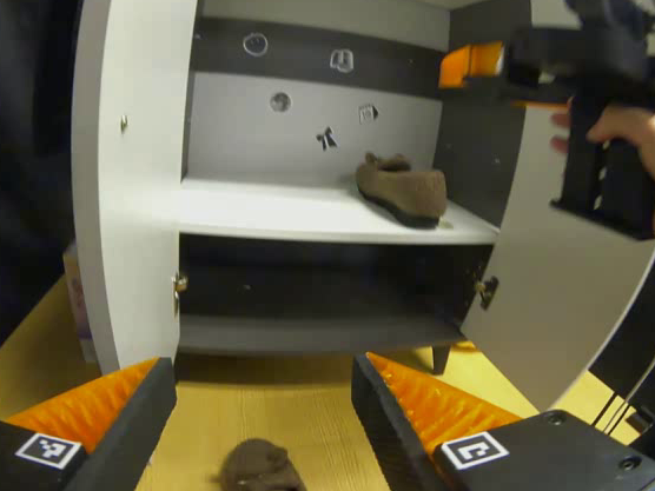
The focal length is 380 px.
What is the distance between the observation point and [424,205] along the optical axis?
1.604 feet

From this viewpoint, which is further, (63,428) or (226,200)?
(226,200)

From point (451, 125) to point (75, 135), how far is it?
2.252 feet

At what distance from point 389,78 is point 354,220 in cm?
35.4

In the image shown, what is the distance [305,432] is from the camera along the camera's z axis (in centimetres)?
52.5

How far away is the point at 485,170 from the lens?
23.35 inches

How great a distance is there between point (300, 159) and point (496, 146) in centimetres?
35.7

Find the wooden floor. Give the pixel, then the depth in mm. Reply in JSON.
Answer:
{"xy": [206, 418], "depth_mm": 512}

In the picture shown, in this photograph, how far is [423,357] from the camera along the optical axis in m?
0.729

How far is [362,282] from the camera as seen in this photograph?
749 millimetres

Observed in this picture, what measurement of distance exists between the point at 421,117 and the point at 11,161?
94.3cm

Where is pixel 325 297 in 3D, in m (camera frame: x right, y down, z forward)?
(-0.001, 0.107, 0.680)

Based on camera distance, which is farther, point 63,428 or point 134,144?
point 134,144

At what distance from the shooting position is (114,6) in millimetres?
120

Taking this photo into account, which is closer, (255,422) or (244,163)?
(255,422)

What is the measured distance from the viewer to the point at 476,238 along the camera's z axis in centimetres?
54.1

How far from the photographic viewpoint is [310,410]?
571mm

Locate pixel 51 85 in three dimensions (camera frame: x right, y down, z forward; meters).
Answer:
(-0.633, -0.404, 0.622)
